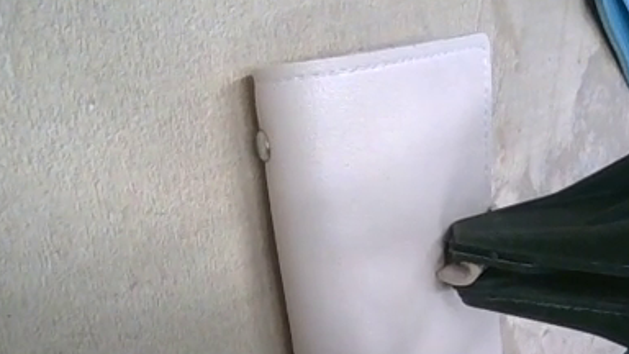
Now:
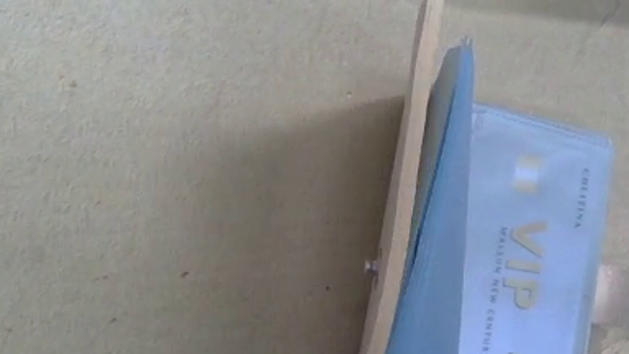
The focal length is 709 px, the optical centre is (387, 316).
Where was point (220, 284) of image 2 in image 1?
out of view
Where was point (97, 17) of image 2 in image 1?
out of view
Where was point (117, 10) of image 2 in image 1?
out of view
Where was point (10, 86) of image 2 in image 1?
out of view
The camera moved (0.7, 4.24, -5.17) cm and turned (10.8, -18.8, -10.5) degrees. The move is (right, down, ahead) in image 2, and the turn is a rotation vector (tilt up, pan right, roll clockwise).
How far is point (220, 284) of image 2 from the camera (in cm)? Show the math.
In image 1: out of view, so can't triangulate
Depth by eye ≈ 17.8 cm
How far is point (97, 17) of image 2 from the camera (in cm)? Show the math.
In image 1: out of view, so can't triangulate
Depth by eye ≈ 15.4 cm
